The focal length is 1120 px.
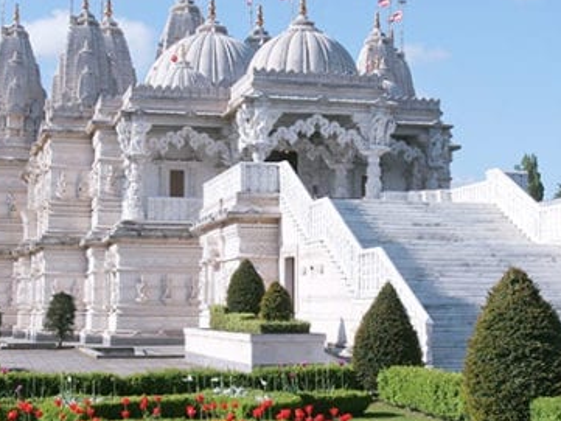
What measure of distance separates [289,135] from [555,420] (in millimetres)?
26295

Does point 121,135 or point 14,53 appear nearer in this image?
point 121,135

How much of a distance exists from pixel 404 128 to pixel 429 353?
25659 mm

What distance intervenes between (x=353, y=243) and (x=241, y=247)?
7390 mm

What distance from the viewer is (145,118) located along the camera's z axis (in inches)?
1644

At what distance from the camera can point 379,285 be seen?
2480cm

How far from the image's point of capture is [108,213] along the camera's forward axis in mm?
46719

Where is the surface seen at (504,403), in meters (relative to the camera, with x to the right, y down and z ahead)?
(2.77, 2.38, 13.75)

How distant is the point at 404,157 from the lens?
46574mm

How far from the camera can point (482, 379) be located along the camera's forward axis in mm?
14059

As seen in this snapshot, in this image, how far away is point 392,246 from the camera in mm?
27750

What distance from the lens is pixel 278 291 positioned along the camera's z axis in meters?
26.3

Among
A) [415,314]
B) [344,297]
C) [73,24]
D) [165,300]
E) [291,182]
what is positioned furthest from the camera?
[73,24]

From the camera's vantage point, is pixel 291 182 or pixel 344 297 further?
pixel 291 182

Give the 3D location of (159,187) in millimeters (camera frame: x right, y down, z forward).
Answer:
(-4730, -911, 44022)

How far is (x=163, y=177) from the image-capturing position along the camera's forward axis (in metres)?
44.1

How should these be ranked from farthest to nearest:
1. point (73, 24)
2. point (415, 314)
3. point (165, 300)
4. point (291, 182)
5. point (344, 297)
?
point (73, 24) → point (165, 300) → point (291, 182) → point (344, 297) → point (415, 314)

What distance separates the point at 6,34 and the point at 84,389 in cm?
5482

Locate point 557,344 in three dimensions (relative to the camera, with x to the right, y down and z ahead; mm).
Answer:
(3481, 1683, 13973)

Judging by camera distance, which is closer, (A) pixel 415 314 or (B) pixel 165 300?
(A) pixel 415 314

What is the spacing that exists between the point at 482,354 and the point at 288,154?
1202 inches

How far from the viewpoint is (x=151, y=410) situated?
53.2 ft

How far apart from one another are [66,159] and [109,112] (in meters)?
4.47
